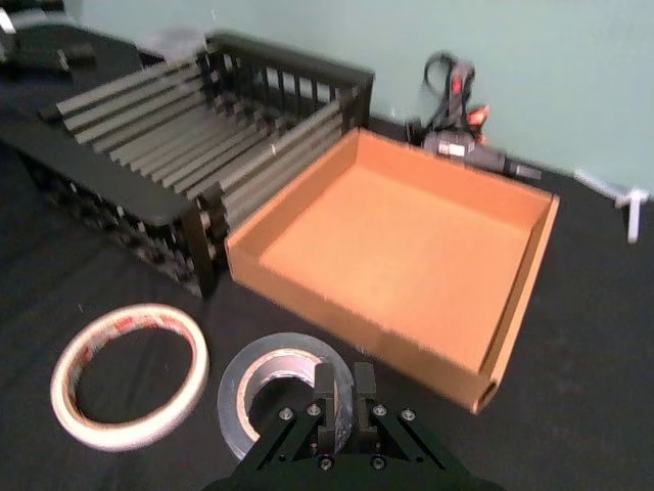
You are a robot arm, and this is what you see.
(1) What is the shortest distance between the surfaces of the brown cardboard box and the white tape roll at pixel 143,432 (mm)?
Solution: 46
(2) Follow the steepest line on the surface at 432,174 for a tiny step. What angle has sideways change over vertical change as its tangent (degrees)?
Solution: 3
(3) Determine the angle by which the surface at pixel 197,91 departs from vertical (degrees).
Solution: 2
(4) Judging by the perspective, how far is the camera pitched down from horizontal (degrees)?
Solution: 44
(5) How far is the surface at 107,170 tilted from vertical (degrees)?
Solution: 87
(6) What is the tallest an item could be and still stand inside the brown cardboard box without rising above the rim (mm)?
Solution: 37
